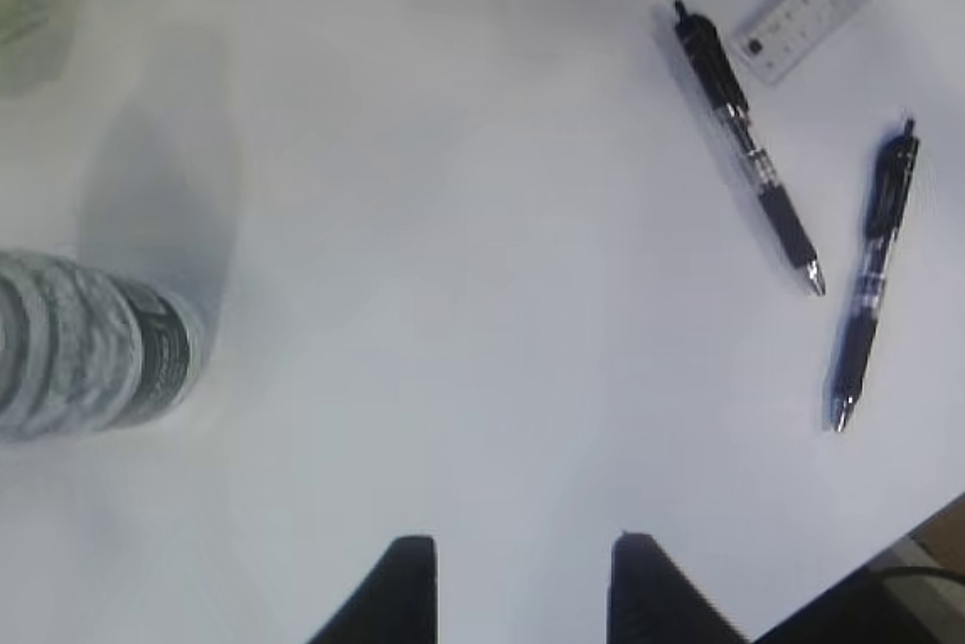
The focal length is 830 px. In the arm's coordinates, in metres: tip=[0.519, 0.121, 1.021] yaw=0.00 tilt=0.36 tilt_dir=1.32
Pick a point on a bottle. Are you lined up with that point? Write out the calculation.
Bottle: at (78, 349)
Spot straight below the gripper: (463, 436)
Gap right in the image ~ -0.114 m
Gap up in the image ~ 0.036 m
Image right, in the arm's axes = (cos(yaw), sin(yaw)) = (cos(0.00), sin(0.00)) = (1.000, 0.000)
Image up, in the arm's axes = (-sin(yaw), cos(yaw)) = (0.000, 1.000)
Move = gap right * image right + gap up * image up = -0.114 * (1.000, 0.000) + 0.036 * (0.000, 1.000) = (-0.114, 0.036) m
New position = tip + move = (0.519, 0.121) + (-0.114, 0.036) = (0.405, 0.157) m
Distance to move = sqrt((-0.114)**2 + 0.036**2) = 0.120 m
Lined up (within 0.02 m)? 0.120 >= 0.02, so no
